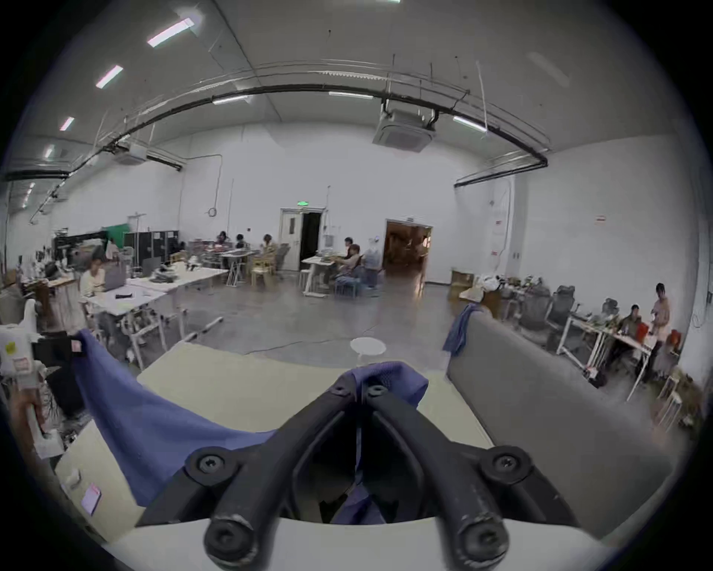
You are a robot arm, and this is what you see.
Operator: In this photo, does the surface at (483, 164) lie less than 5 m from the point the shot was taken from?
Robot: no
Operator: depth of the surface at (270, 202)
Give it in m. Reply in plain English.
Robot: Roughly 6.39 m.
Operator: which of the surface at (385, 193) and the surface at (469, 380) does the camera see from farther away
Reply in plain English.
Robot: My answer is the surface at (385, 193).
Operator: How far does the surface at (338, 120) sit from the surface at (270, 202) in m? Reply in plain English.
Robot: Approximately 3.69 m.
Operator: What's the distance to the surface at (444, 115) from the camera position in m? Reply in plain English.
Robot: I'd say 4.40 m.
